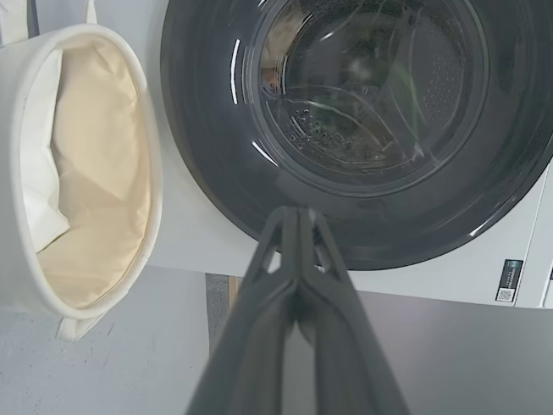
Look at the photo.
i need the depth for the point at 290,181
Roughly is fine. Approximately 57 cm
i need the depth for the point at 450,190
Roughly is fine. Approximately 51 cm
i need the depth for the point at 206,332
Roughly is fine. Approximately 156 cm
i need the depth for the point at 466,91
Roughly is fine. Approximately 49 cm
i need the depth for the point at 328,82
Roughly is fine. Approximately 55 cm
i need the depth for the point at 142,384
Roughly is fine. Approximately 111 cm
